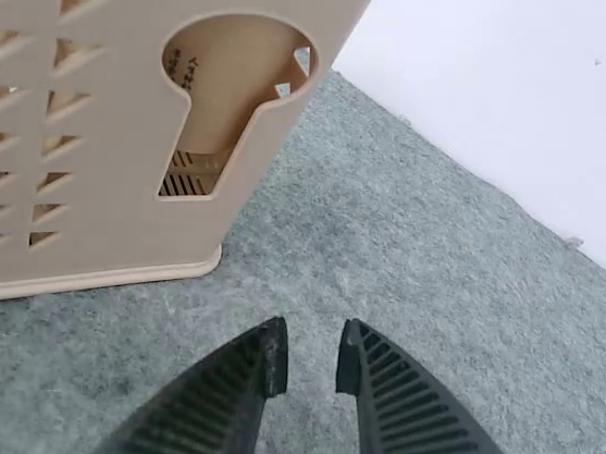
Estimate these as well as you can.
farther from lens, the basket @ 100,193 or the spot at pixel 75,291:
The spot at pixel 75,291.
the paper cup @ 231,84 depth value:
15.3 centimeters.
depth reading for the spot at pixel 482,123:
41.4 centimeters.
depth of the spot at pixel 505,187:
42.9 centimeters.
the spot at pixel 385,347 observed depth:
11.6 centimeters.
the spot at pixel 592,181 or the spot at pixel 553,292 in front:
The spot at pixel 553,292.
